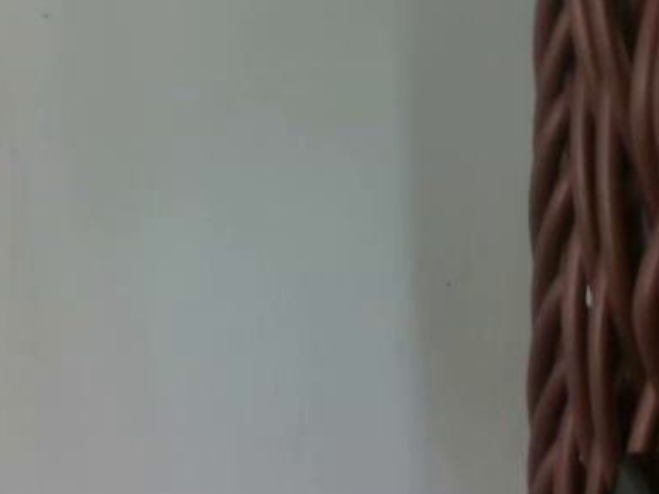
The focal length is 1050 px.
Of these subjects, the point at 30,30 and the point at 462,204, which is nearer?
the point at 30,30

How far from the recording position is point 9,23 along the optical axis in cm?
22.3

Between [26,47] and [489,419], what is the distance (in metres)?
0.169

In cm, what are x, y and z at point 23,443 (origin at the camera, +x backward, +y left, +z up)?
(-24.2, 7.0, -4.5)

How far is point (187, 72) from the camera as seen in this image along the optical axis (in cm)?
24.5

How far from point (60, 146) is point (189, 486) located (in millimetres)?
92

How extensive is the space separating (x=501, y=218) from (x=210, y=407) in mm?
99

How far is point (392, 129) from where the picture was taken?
0.275 metres

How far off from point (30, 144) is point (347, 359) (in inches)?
4.01

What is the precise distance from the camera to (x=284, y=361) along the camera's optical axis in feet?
0.892

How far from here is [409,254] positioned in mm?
285

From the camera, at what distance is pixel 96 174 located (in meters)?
0.239

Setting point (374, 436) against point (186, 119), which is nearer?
point (186, 119)

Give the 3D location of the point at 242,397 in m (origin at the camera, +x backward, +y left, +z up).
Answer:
(-0.268, 0.022, -0.038)

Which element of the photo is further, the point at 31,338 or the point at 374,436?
the point at 374,436

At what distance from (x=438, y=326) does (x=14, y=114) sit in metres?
0.130

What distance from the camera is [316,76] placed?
261 millimetres

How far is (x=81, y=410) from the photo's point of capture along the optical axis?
24.8 cm

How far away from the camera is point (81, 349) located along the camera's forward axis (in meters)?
0.245

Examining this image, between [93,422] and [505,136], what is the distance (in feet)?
0.444

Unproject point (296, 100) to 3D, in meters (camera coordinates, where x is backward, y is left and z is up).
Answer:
(-0.260, 0.008, 0.036)
